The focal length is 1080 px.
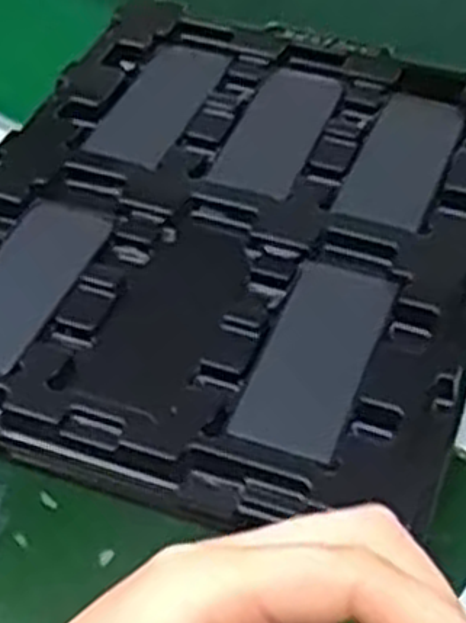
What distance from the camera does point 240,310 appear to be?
1.326 ft

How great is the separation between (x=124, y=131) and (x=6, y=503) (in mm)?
191

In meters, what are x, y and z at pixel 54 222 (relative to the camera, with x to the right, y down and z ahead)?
(-0.073, -0.036, 0.439)

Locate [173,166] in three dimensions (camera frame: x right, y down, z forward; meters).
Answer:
(-0.026, -0.062, 0.463)

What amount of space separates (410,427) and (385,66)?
0.223 metres

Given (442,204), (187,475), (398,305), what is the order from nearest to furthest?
(187,475), (398,305), (442,204)

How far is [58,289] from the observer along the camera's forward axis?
16.23 inches

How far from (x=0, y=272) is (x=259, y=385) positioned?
0.115 meters

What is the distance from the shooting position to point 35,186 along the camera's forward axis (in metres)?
0.456

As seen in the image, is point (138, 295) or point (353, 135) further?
point (353, 135)

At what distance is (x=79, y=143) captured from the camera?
48.0cm

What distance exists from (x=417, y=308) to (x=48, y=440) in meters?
0.145

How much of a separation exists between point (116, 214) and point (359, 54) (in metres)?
0.162

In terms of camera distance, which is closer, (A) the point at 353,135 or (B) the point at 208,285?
(B) the point at 208,285

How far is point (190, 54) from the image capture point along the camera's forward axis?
1.744 ft

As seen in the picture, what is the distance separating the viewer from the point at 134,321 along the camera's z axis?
1.318 ft

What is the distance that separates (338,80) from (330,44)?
0.094ft

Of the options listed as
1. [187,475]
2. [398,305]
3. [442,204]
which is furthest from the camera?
[442,204]

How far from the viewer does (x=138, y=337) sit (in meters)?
0.395

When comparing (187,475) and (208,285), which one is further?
(208,285)

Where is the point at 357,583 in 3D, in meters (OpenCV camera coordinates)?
(0.026, 0.057, 0.227)

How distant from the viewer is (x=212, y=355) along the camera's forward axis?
388 millimetres

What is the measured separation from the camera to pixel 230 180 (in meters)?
0.461
